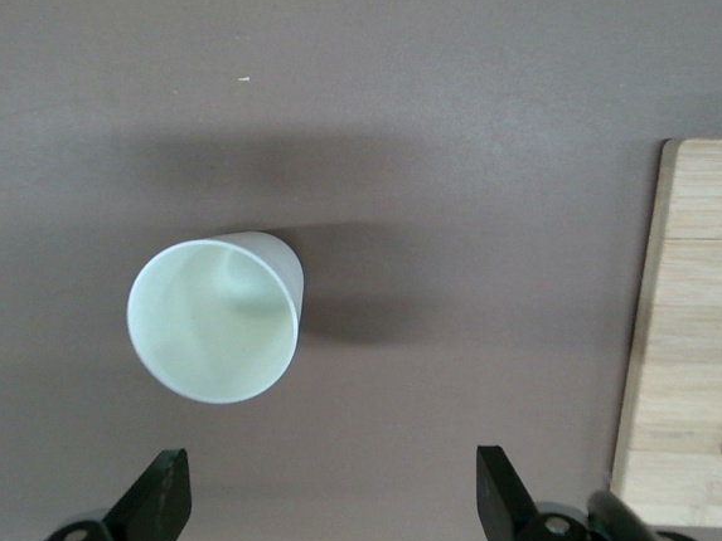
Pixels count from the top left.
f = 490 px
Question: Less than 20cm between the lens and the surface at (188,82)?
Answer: nope

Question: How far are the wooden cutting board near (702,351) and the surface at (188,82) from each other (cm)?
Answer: 32.4cm

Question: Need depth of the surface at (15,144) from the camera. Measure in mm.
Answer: 277mm

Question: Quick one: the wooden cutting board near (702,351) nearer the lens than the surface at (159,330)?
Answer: nope

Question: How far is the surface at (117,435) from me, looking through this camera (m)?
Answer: 0.321m

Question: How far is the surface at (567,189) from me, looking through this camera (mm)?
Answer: 268mm

